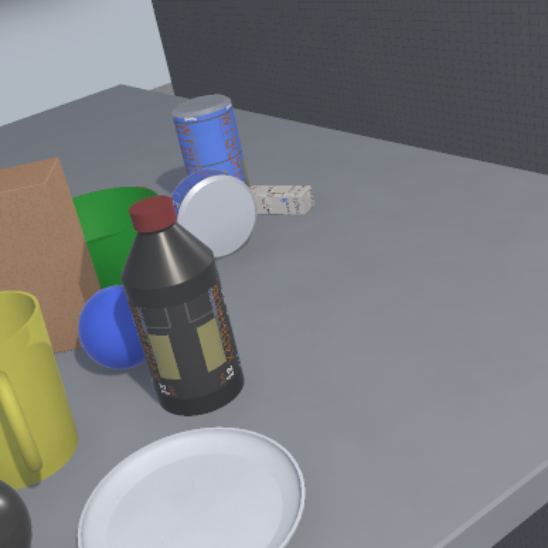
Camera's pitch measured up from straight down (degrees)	62 deg
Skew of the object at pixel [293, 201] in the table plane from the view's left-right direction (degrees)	26 deg
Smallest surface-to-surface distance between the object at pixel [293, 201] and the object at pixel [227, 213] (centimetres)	4.7 centimetres
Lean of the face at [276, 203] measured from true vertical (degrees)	1 deg
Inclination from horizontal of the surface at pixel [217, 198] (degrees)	90 deg
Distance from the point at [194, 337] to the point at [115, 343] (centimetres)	8.9 centimetres
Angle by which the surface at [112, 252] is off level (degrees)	78 deg
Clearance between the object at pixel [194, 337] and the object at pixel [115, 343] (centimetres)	1.3 centimetres
